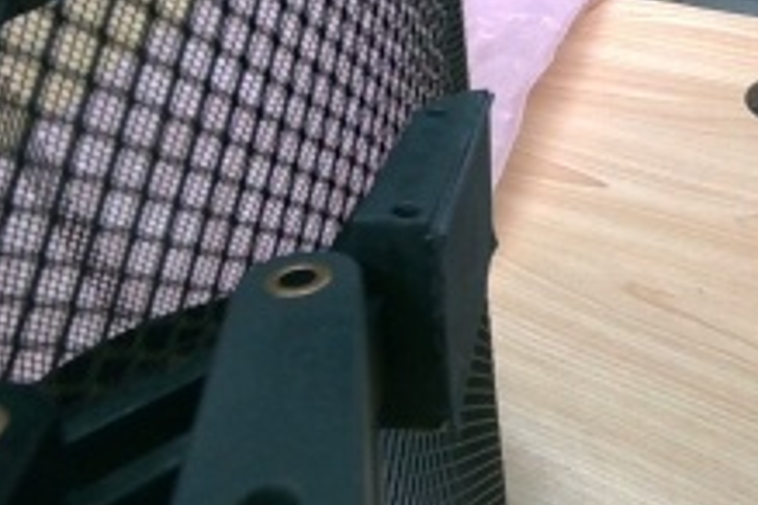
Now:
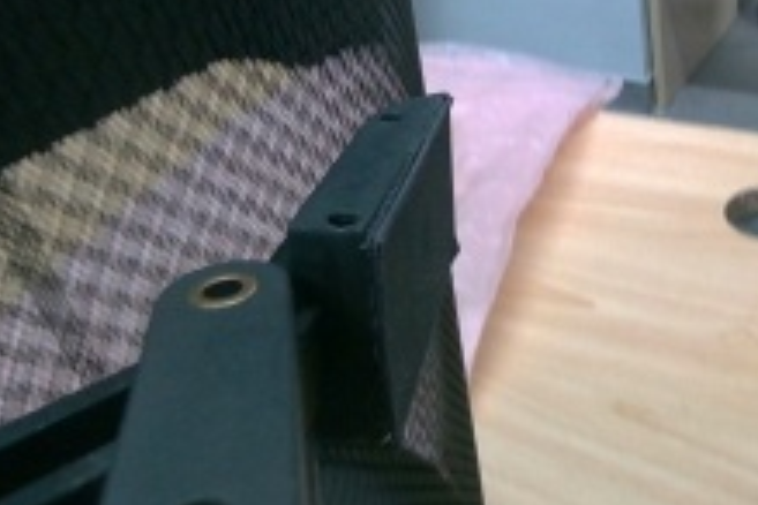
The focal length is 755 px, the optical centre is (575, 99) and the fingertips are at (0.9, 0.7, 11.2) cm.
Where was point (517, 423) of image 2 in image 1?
[523, 299]
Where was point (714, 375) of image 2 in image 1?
[731, 259]
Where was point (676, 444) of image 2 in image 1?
[691, 326]
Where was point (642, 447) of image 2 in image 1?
[655, 328]
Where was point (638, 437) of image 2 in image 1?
[651, 318]
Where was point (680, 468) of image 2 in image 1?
[695, 350]
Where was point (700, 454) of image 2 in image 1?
[717, 337]
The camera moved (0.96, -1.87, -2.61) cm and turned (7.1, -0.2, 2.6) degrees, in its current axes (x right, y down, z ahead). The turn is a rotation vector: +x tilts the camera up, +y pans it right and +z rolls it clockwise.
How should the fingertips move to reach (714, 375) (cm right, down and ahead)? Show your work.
Same point in image 1: (731, 259)
Lens distortion: small
Without the rotation = (731, 259) rotated by (-7.1, 0.2, -2.6) degrees = (749, 352)
Disparity in x = 749 - 714 = 35 px
Pixels from centre = 749 - 575 = 174 px
Depth = (focal length × move right - pixels from centre × move ahead) / disparity = (755 × 0.96 - 174 × (-2.61)) / 35 = (724.8 - (-454.14)) / 35 = 1178.94 / 35 = 33.7 cm
Right of the camera = (x - centre x) × depth / focal length = (714 - 575) × 33.7 / 755 = 6.2 cm
Down from the camera = (y - centre y) × depth / focal length = (375 - 99) × 33.7 / 755 = 12.3 cm
From the fingertips = (right, down, depth) - fingertips = (6.2, 12.3, 33.7) - (0.9, 0.7, 11.2) = (5.3, 11.6, 22.5) cm
Would the fingertips close on that exact spot? no
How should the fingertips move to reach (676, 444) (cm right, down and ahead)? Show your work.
Same point in image 1: (691, 326)
Lens distortion: small
Without the rotation = (691, 326) rotated by (-7.1, 0.2, -2.6) degrees = (712, 427)
Disparity in x = 712 - 676 = 36 px
Pixels from centre = 712 - 575 = 137 px
Depth = (focal length × move right - pixels from centre × move ahead) / disparity = (755 × 0.96 - 137 × (-2.61)) / 36 = (724.8 - (-357.57)) / 36 = 1082.37 / 36 = 30.1 cm
Right of the camera = (x - centre x) × depth / focal length = (676 - 575) × 30.1 / 755 = 4.0 cm
Down from the camera = (y - centre y) × depth / focal length = (444 - 99) × 30.1 / 755 = 13.8 cm
From the fingertips = (right, down, depth) - fingertips = (4.0, 13.8, 30.1) - (0.9, 0.7, 11.2) = (3.1, 13.1, 18.9) cm
Would the fingertips close on that exact spot? no
